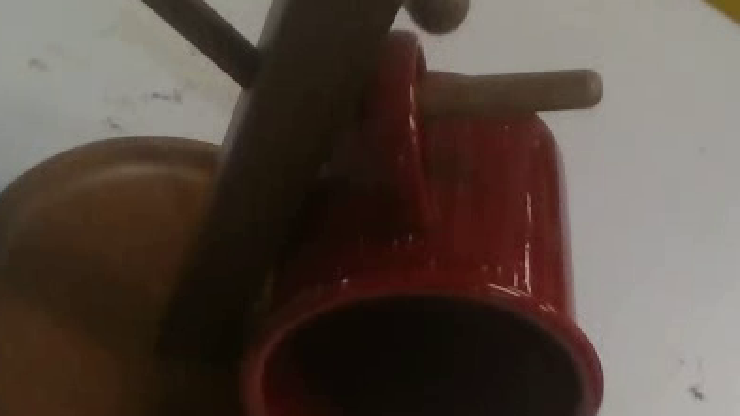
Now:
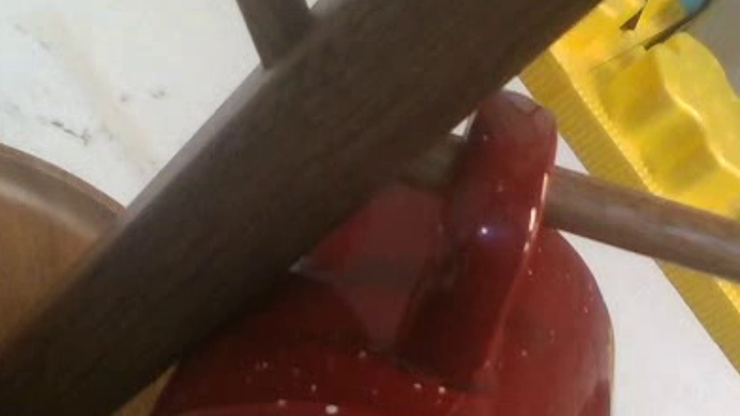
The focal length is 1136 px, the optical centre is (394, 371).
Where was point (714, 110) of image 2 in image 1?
out of view
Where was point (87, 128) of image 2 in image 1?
[176, 89]
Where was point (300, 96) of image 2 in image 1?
[270, 105]
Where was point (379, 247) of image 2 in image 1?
[357, 160]
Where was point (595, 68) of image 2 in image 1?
out of view
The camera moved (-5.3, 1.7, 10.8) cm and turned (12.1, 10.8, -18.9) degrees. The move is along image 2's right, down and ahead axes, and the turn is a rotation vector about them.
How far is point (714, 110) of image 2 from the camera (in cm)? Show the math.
In image 1: out of view, so can't triangulate
Estimated depth ~ 79.8 cm
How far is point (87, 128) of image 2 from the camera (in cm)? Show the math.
In image 1: (176, 89)
Lens distortion: small
Corrected for the turn = (176, 89) rotated by (-12.1, -10.8, 18.9) degrees = (26, 233)
Shift in y = 233 - 128 = 105 px
Pixels from centre = 233 - 371 = -138 px
Depth = (focal length * move down - pixels from centre * move ahead) / shift = (1136 * 1.7 - (-138) * 10.8) / 105 = (1931.2 - (-1490.4)) / 105 = 3421.6 / 105 = 32.6 cm
